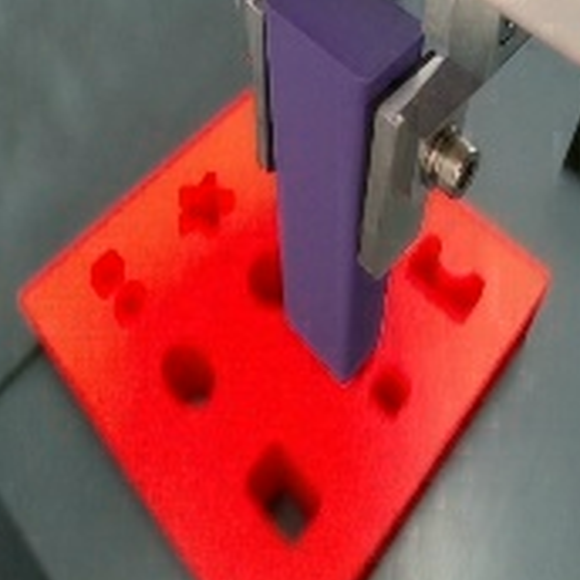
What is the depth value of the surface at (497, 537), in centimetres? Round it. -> 30 centimetres.
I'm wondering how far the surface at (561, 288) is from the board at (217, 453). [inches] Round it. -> 10 inches.
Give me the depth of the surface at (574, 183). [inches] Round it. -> 16 inches.
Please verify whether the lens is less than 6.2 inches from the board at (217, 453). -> No.
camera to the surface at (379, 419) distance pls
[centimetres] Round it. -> 28 centimetres.
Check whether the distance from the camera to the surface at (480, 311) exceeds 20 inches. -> No.
